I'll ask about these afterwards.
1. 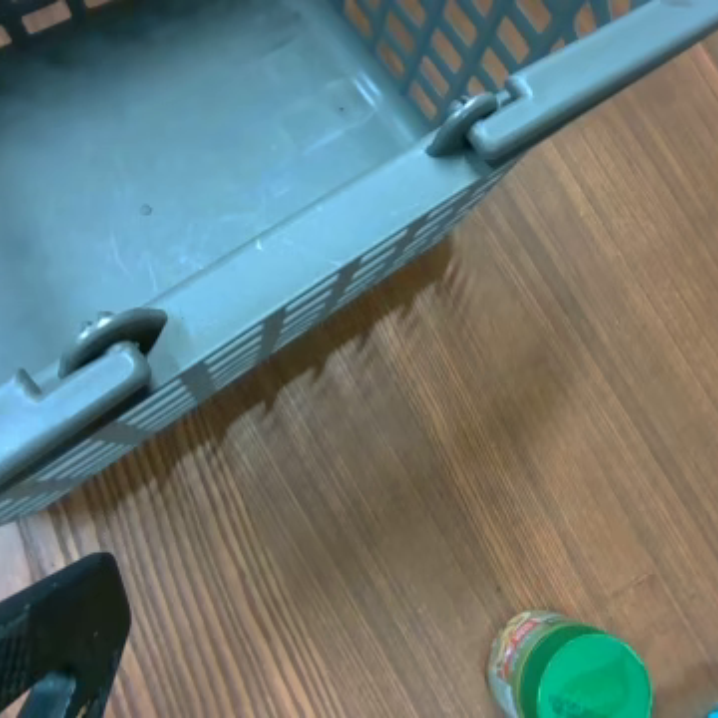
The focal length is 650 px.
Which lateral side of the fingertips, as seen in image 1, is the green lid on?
right
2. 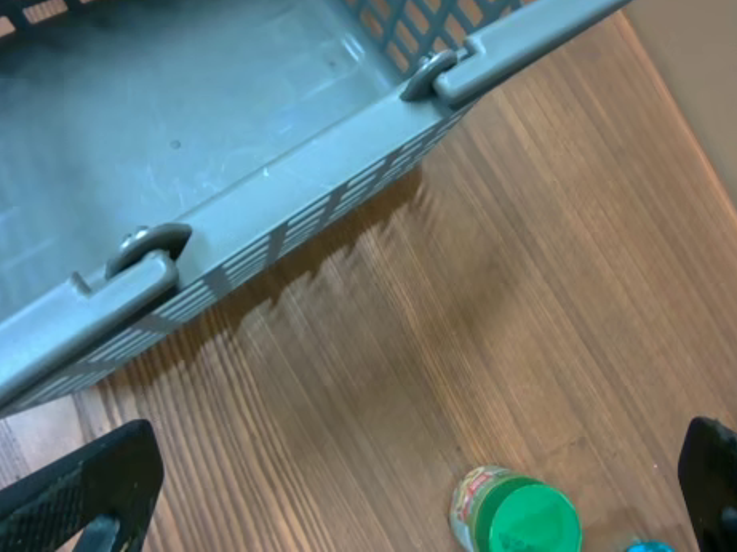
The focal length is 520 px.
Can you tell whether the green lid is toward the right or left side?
right
